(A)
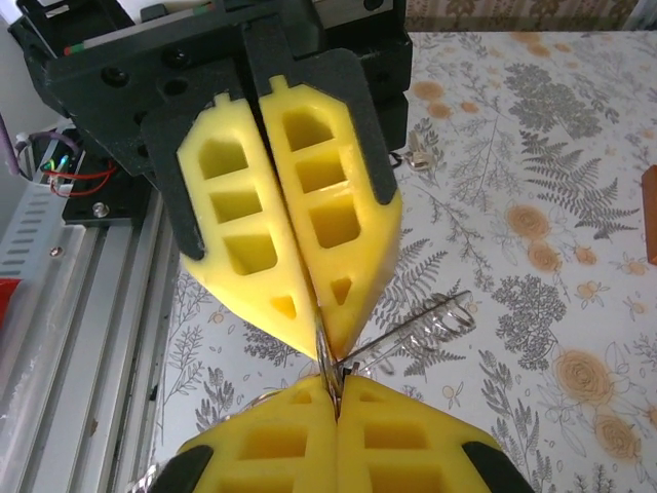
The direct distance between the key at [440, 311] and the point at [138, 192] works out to 290 millimeters.
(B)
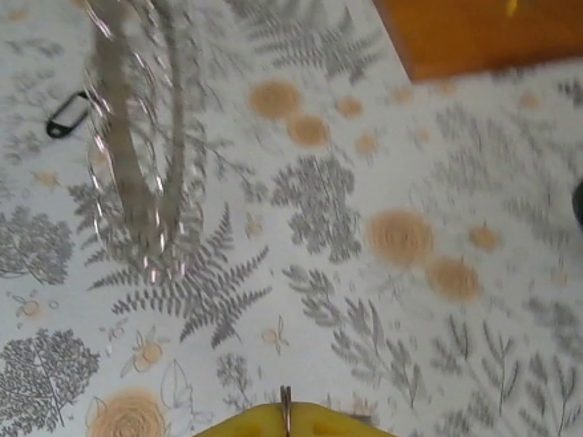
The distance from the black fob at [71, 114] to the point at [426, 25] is 287 millimeters.
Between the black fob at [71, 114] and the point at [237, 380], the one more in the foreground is the point at [237, 380].
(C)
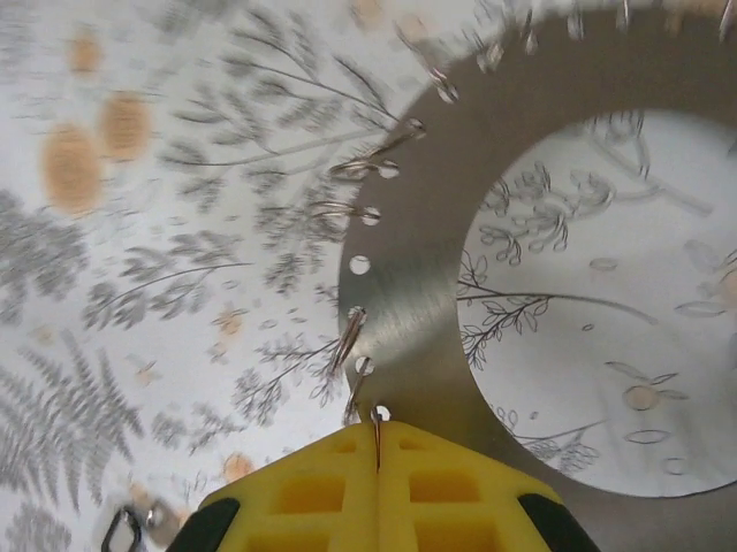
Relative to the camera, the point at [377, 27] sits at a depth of 145 millimeters.
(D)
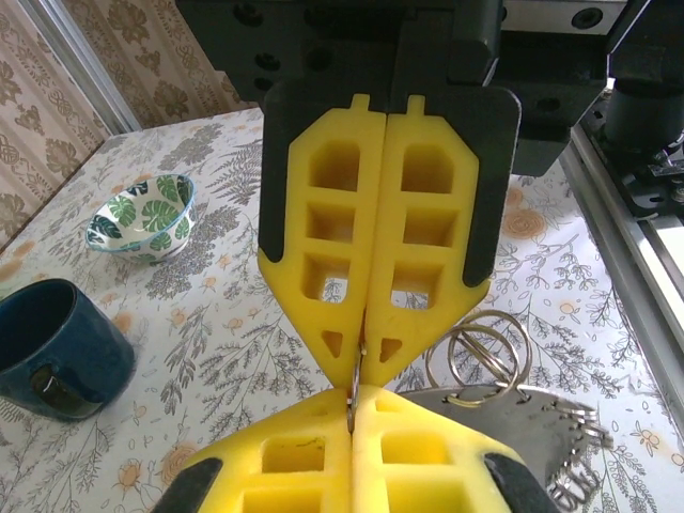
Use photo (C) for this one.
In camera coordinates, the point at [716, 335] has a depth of 123 millimeters.
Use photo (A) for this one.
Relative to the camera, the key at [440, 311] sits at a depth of 321 millimeters.
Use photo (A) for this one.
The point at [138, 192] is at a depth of 370 millimeters.
